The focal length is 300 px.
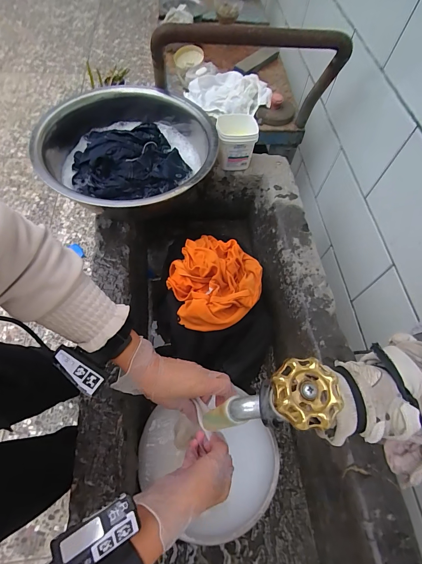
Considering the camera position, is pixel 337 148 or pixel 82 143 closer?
pixel 82 143

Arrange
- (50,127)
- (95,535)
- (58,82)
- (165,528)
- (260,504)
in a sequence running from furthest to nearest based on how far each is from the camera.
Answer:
(58,82) > (50,127) > (260,504) > (165,528) > (95,535)

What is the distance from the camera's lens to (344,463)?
47.2cm

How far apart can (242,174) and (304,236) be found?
234mm

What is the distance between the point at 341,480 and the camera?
472mm

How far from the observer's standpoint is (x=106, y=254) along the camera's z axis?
24.19 inches

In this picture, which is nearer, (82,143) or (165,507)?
(165,507)

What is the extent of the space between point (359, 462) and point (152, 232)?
0.73 metres

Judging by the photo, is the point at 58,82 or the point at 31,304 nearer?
the point at 31,304

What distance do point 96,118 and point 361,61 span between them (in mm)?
722

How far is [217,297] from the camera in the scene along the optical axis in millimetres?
545

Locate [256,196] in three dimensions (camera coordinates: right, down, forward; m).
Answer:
(0.125, -0.234, 0.813)

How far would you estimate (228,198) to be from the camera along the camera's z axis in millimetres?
821

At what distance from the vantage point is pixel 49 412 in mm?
1099

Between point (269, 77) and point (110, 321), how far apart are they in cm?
107.3

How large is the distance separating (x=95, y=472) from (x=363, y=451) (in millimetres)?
414

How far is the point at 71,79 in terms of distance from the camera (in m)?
2.26

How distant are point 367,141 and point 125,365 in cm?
114.5

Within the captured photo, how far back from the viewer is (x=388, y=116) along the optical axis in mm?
957

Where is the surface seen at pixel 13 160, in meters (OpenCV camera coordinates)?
(-1.133, -0.696, 1.693)

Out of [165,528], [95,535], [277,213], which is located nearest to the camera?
[95,535]

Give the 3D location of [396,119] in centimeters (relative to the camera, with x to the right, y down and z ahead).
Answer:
(60.2, -52.5, 95.7)

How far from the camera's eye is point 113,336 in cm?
35.1
